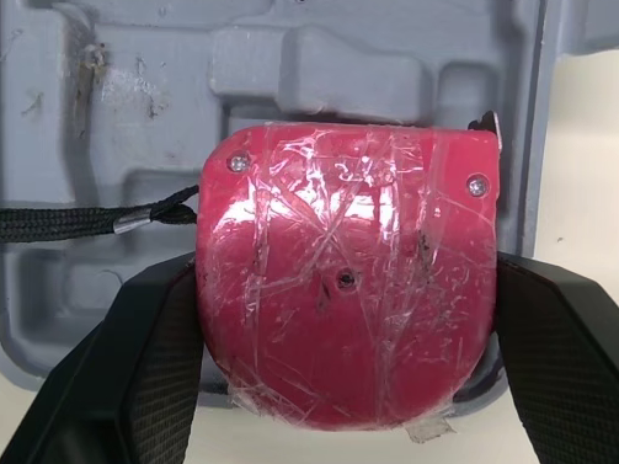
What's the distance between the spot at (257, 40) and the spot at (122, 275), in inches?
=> About 2.6 in
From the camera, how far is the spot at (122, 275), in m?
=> About 0.119 m
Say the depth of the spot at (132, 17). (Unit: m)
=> About 0.110 m
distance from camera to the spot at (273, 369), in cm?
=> About 8.5 cm
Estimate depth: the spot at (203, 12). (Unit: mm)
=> About 110 mm
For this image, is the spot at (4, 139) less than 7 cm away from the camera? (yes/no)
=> No
